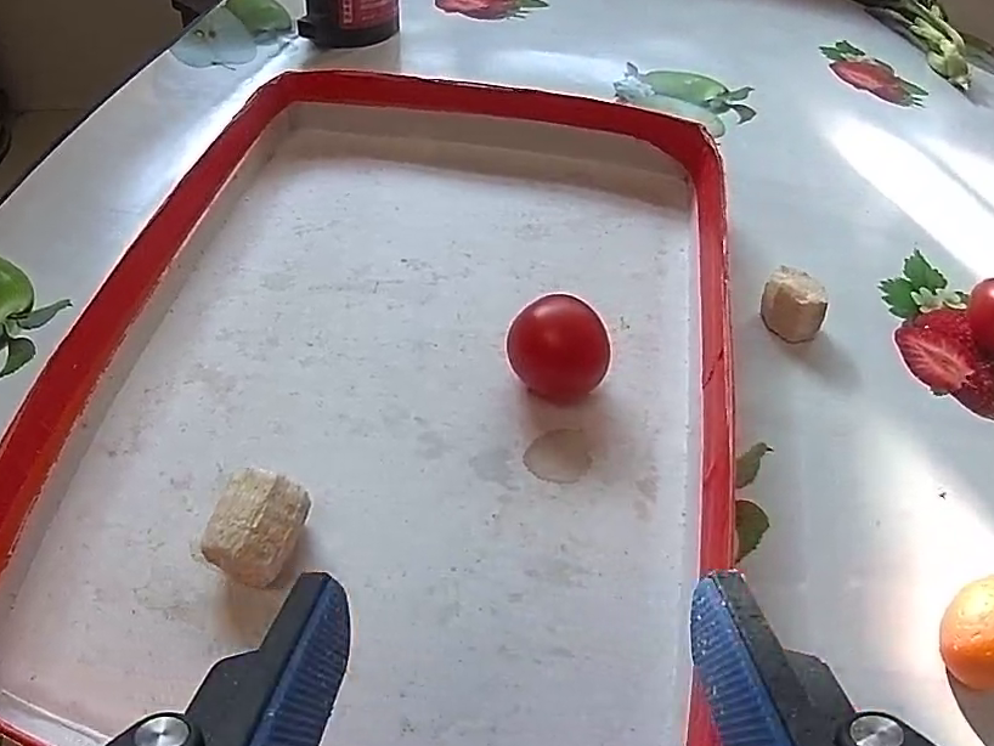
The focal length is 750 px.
Measured across, the red tomato at (558, 339) comes to three centimetres.
The distance from the camera to the red tomato at (558, 339) is twenty-three centimetres.
The red-rimmed tray at (241, 334) and the orange fruit at (990, 625) sit about twenty-six centimetres from each other.
